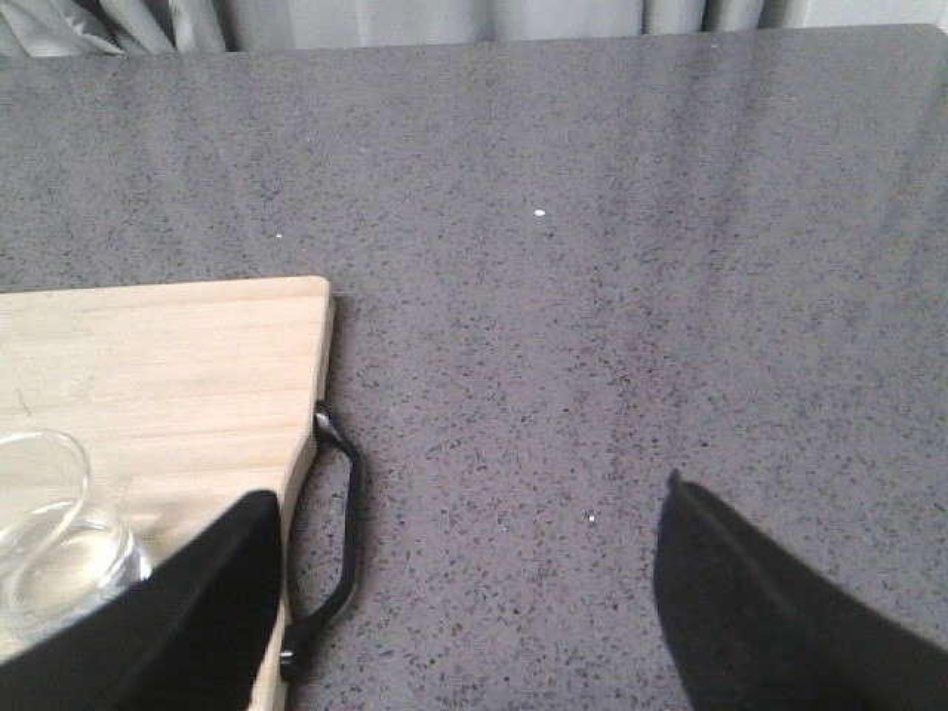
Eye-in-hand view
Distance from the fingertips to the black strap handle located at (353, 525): 6.7in.
